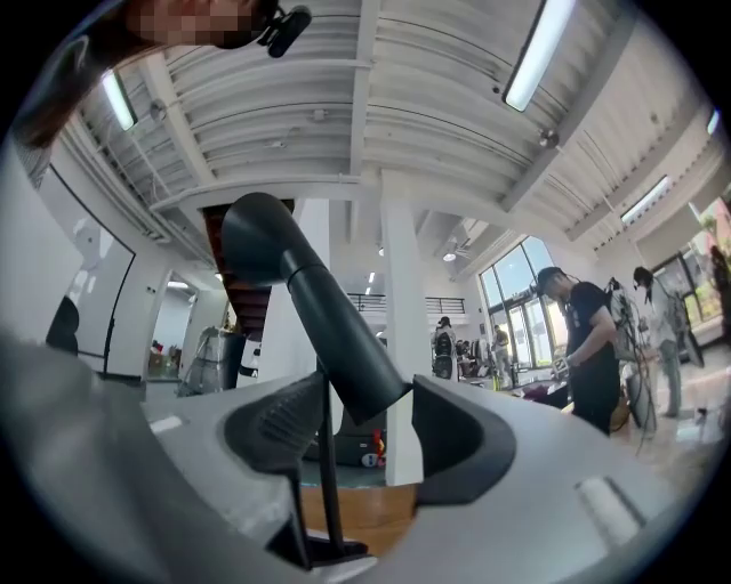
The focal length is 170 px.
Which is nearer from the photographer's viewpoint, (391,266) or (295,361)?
(391,266)

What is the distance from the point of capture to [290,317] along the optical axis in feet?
4.43

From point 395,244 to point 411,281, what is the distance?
295mm

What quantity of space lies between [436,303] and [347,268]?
13.675 ft

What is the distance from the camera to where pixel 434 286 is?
7.53m

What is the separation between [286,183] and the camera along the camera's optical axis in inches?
56.72

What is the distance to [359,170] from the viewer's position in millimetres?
1405

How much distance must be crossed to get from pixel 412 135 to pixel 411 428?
7.259 feet

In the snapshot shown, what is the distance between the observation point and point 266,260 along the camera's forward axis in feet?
0.46

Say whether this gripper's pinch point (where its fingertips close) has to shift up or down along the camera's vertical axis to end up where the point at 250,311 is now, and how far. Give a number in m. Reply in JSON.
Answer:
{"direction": "down", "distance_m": 0.318}

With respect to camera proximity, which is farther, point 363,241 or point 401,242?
point 363,241

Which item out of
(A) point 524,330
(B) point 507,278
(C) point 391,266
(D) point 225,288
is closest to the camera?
(C) point 391,266

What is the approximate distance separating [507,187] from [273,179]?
2636 millimetres

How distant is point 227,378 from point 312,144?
8.992 ft

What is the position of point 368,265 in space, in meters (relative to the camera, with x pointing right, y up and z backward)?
(0.051, 1.096, -7.342)

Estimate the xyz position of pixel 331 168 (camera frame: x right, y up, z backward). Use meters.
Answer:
(-0.345, 1.198, -1.466)

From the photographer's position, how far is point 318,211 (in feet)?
7.50

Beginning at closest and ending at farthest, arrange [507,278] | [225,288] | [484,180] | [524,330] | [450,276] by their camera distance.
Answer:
[484,180] < [225,288] < [524,330] < [507,278] < [450,276]

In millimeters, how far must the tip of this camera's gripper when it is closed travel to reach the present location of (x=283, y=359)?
1330

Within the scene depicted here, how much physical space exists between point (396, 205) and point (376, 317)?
5.87 m

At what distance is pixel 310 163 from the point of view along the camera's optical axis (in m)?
1.47

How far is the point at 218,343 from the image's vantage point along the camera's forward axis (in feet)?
5.65

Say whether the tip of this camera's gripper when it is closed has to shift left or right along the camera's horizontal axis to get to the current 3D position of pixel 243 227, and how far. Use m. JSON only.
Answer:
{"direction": "left", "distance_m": 0.108}

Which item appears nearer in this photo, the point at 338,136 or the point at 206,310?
the point at 338,136

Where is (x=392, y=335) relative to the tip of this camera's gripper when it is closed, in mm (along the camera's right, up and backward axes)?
(154, -212, -881)

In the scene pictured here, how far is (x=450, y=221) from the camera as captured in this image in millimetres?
5584

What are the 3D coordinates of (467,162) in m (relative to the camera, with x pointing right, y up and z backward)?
(1.061, 1.356, -1.426)
